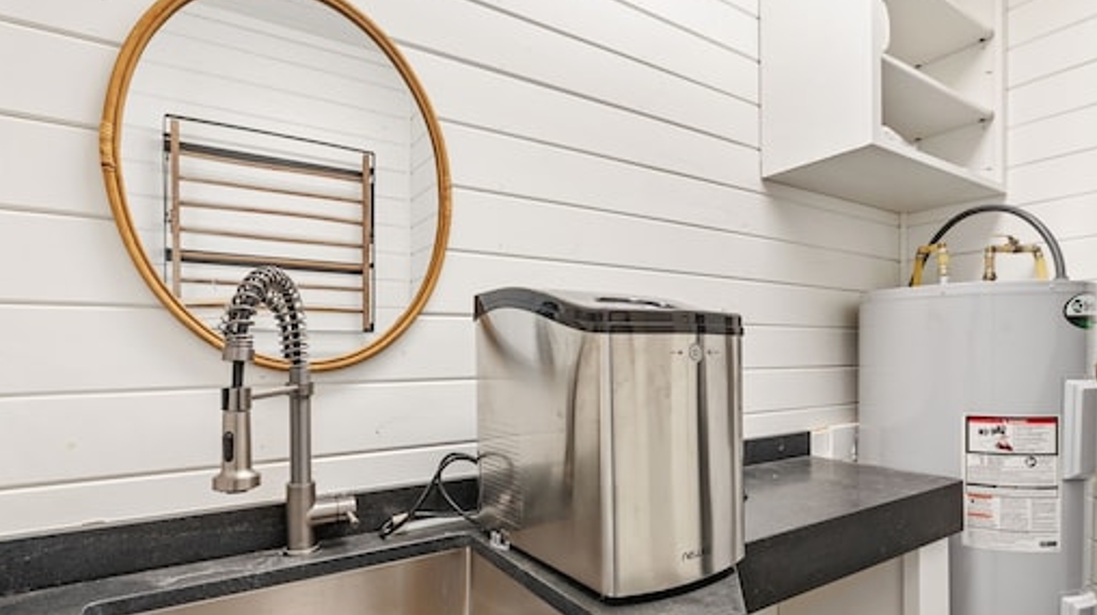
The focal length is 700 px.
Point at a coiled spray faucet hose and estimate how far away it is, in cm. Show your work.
Position in the image: (277, 303)
Edge pixels: (262, 266), (283, 357)
Apparent size = sqrt((283 - 262)**2 + (357 - 266)**2) = 93 px
Physical size ~ 12.7 cm
Depth = focal length * physical size / apparent size = 700 * 12.7 / 93 = 95.6 cm
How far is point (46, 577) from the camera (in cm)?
93.1
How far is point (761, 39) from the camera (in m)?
1.739
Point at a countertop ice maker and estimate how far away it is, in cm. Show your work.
Position in the image: (612, 434)
Edge pixels: (534, 290), (689, 583)
Apparent size = sqrt((689 - 534)**2 + (583 - 290)**2) = 331 px
Physical size ~ 43.5 cm
Depth = focal length * physical size / apparent size = 700 * 43.5 / 331 = 92.0 cm
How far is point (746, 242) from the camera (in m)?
1.709
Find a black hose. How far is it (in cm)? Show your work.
Position in the image: (1020, 214)
Edge pixels: (955, 214), (1059, 244)
Apparent size = sqrt((1059 - 955)**2 + (244 - 214)**2) = 108 px
Physical size ~ 24.9 cm
Depth = focal length * physical size / apparent size = 700 * 24.9 / 108 = 161.4 cm
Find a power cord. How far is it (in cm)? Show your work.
Position in the image: (428, 493)
Edge pixels: (381, 536), (478, 458)
Apparent size = sqrt((478 - 381)**2 + (536 - 458)**2) = 124 px
Physical size ~ 20.5 cm
Depth = focal length * physical size / apparent size = 700 * 20.5 / 124 = 115.7 cm
